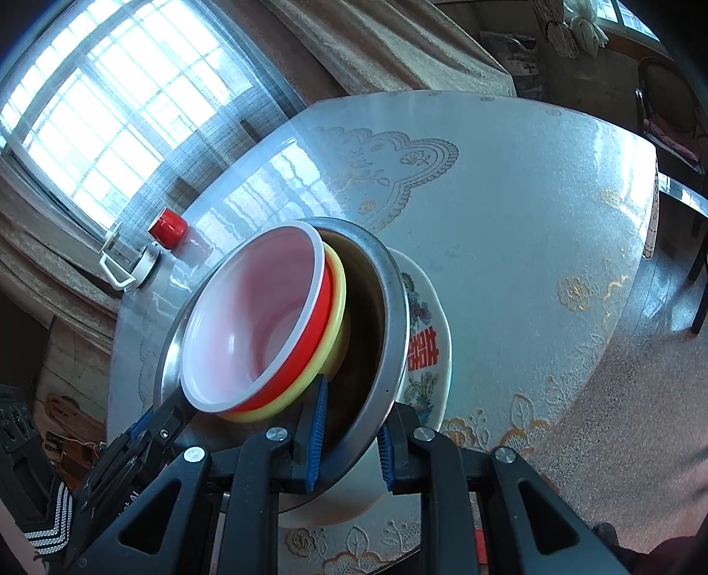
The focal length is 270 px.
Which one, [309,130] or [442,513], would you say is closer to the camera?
[442,513]

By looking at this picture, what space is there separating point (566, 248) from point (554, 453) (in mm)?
140

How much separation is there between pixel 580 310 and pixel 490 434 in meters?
0.097

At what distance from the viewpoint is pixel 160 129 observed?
781 mm

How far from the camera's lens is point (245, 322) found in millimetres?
168

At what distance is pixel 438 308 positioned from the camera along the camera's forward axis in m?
0.133

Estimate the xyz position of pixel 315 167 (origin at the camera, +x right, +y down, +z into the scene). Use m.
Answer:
(-0.052, -0.226, 0.393)

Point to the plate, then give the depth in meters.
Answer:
[427,327], 0.134 meters

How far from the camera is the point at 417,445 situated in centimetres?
7.2

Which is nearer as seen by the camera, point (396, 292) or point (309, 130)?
point (396, 292)

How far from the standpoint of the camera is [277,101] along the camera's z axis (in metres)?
0.865

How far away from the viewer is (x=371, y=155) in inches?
13.07

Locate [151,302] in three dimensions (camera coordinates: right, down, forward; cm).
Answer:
(-42.7, -1.2, 47.9)

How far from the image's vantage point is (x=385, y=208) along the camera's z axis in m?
0.257

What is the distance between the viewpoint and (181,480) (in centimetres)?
5.2

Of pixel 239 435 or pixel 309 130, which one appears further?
pixel 309 130

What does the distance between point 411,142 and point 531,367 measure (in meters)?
0.312

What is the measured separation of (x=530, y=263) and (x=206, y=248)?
48.5 centimetres
